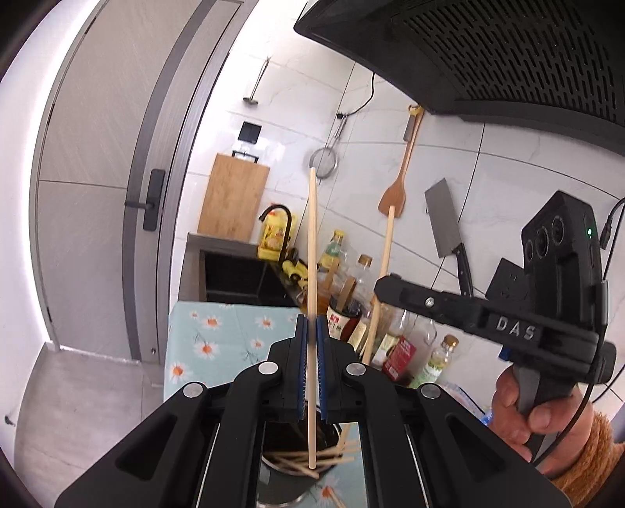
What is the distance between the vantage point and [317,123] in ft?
3.390

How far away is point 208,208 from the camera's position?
985mm

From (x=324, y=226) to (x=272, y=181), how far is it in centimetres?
33.6

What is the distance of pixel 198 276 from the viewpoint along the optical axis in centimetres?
77.1

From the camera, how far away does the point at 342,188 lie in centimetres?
93.0

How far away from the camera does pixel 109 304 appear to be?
94.8 cm

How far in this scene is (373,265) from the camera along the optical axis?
0.730 metres

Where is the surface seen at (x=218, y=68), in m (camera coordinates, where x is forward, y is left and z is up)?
(0.744, 0.421, 0.845)

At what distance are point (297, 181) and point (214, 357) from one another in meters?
0.899

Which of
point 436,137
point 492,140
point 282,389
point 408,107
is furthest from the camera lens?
point 408,107

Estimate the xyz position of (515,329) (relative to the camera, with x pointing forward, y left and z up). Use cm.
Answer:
(7.4, -8.7, -2.9)

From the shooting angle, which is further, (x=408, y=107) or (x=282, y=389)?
(x=408, y=107)

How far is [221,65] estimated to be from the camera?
2.428ft

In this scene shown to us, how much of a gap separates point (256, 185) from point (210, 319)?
0.675m

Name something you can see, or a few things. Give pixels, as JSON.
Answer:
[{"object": "sleeve", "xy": [586, 465]}]

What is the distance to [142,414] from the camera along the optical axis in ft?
2.816

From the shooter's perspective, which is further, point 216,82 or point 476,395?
point 216,82

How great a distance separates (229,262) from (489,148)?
1051 millimetres
